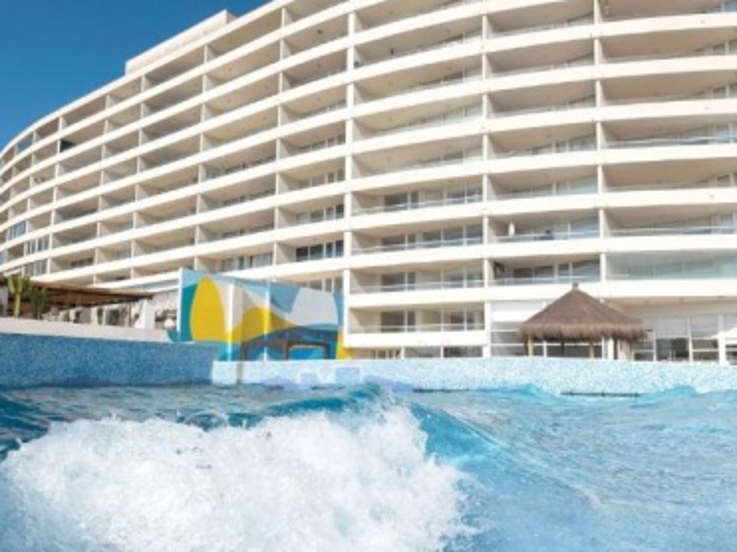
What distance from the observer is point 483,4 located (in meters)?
26.5

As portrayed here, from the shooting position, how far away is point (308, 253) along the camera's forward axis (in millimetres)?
32232

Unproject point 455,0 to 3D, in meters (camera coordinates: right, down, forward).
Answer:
(4.18, -12.77, 29.05)

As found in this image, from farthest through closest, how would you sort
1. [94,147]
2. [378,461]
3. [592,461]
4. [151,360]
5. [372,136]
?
[94,147]
[372,136]
[151,360]
[592,461]
[378,461]

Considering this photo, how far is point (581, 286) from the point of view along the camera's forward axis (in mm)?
22178

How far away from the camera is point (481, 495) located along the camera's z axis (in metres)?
5.44

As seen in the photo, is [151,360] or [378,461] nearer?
[378,461]

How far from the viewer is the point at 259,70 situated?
112ft

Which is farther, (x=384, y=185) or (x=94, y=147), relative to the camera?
(x=94, y=147)

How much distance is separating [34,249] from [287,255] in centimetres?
2532

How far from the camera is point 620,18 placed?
25895 mm

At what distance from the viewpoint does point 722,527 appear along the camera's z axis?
14.9 feet

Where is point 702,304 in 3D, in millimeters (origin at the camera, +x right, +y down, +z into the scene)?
(12737, 1095, 22097)

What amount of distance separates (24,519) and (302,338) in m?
23.4

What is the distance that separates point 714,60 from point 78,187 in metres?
40.0

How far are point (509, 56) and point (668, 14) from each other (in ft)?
22.2

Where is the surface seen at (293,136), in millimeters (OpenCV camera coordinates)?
(-3686, -6975, 31541)

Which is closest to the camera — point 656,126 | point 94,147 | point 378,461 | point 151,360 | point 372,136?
point 378,461

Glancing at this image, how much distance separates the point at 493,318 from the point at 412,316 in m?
5.18

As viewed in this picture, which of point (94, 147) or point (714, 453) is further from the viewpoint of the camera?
point (94, 147)

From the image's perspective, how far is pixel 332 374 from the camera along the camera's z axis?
20.0m

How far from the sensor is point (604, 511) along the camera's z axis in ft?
16.8

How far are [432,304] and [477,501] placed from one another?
20785mm
